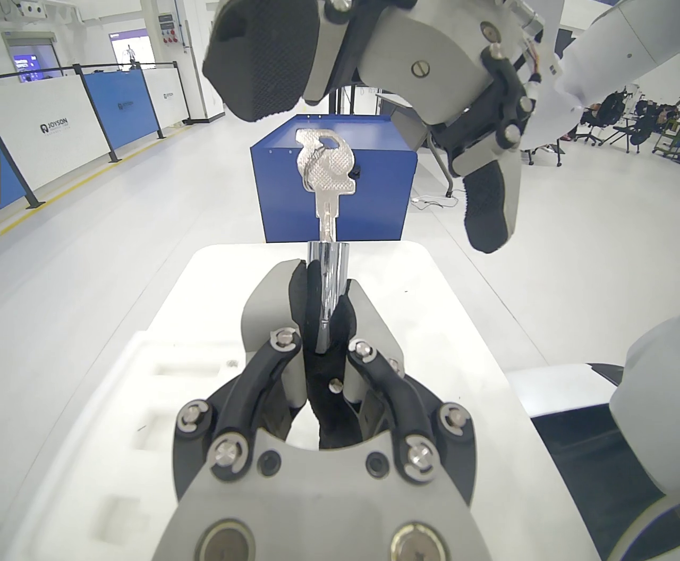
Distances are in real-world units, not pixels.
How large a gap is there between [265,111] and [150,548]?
0.349 m

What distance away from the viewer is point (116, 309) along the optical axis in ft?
4.298

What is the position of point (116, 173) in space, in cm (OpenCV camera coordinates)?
(-255.0, -135.7, 296.6)

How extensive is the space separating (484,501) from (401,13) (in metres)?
0.409

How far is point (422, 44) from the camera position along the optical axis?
0.335ft

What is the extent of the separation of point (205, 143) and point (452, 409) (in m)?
4.956

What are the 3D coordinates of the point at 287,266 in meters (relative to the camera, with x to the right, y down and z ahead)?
(-0.018, -0.008, 0.120)

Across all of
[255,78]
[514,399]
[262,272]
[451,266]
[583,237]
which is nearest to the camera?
[255,78]

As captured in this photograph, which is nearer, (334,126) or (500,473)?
(500,473)

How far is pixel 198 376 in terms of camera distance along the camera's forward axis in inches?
13.72

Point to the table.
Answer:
(425, 318)

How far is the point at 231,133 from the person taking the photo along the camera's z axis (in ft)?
14.611

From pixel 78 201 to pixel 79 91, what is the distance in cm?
156.4

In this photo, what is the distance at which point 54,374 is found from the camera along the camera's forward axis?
40.27 inches

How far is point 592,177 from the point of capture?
299.0 centimetres

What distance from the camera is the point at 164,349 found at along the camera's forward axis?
0.381 meters

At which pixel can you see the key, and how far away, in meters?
(324, 175), 0.122 meters

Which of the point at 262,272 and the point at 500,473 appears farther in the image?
the point at 262,272

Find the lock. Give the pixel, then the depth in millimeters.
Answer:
(327,276), 114 millimeters

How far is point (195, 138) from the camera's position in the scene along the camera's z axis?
4200 millimetres
